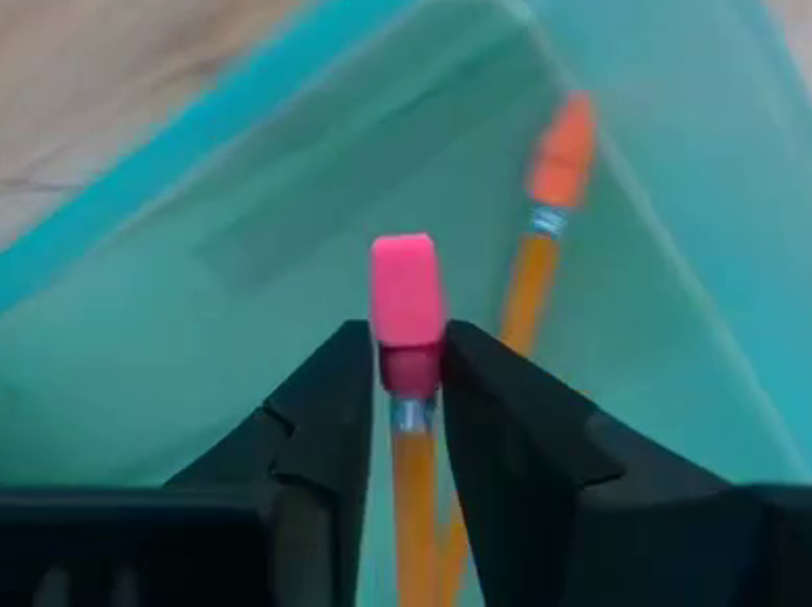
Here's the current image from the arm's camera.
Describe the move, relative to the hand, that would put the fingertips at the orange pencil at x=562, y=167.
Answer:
Travel 3.7cm to the right, 1.7cm up and 5.5cm forward.
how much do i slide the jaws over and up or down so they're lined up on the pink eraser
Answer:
Roughly 0.2cm to the left and 1.0cm up.
